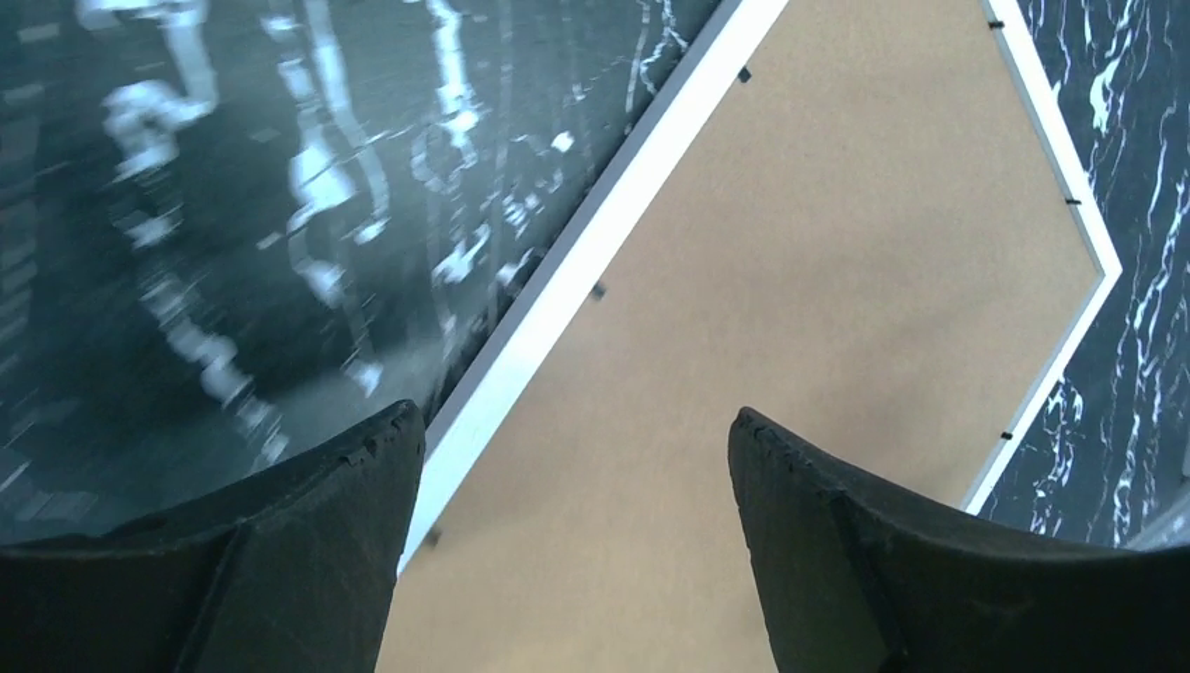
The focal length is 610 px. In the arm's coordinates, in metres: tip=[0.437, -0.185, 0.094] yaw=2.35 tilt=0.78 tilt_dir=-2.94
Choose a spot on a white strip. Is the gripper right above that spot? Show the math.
White strip: pixel (630, 182)
Where the gripper would land: (475, 346)
Error right in the picture ≈ 0.057 m
Error up in the picture ≈ 0.056 m
Picture right, in the arm's axes = (cos(yaw), sin(yaw)) = (cos(2.35), sin(2.35)) = (-0.703, 0.711)
Picture up, in the arm's axes = (-sin(yaw), cos(yaw)) = (-0.711, -0.703)
Move = error right · picture right + error up · picture up = 0.057 · (-0.703, 0.711) + 0.056 · (-0.711, -0.703) = (-0.080, 0.001) m
New position = tip + move = (0.437, -0.185) + (-0.080, 0.001) = (0.357, -0.184) m
Length of the move = √((-0.080)² + 0.001²) = 0.080 m
Lined up (within 0.02 m)? 0.080 ≥ 0.02, so no
